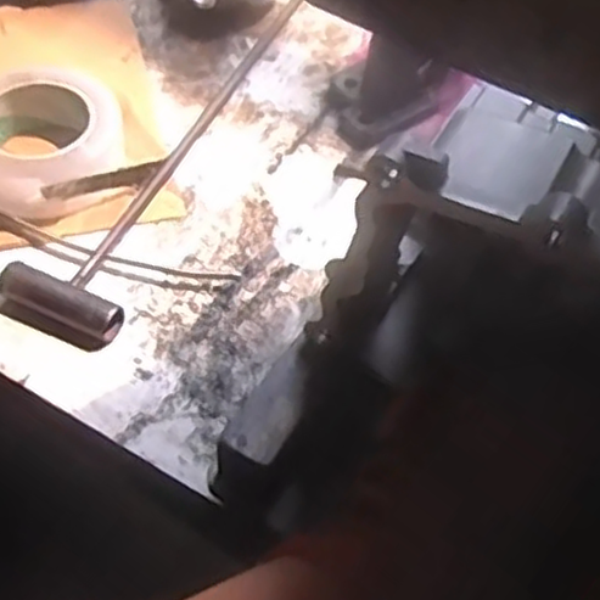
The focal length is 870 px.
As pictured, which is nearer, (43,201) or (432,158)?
(432,158)

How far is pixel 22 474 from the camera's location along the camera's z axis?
0.955 m

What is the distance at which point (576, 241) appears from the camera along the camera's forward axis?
14.35 inches

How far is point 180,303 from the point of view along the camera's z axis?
0.607 m

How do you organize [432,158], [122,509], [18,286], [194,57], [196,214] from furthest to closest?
[122,509] → [194,57] → [196,214] → [18,286] → [432,158]

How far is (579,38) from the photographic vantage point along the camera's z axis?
0.225m

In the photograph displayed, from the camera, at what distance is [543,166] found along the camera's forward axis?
40.1cm

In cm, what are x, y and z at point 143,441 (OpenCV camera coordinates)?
(-9.7, 8.8, 54.4)

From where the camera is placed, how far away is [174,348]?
58.5 centimetres

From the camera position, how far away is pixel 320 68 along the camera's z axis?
2.511ft

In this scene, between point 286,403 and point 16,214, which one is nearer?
point 286,403

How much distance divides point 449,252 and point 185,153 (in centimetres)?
26.3

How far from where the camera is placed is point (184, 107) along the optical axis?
0.725 m

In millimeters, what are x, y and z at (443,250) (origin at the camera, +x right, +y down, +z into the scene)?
(85, -30, 516)

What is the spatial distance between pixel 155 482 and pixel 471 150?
2.376ft

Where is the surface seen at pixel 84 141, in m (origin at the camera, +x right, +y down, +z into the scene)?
(-0.155, -0.114, 0.627)

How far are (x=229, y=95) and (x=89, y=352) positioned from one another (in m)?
0.273

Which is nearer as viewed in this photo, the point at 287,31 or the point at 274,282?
the point at 274,282

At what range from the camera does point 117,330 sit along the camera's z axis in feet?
1.926

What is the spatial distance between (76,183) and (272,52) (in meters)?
0.240

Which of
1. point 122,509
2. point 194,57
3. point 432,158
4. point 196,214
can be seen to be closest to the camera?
point 432,158

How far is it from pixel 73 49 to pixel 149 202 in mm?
193

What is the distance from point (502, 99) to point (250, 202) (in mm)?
261
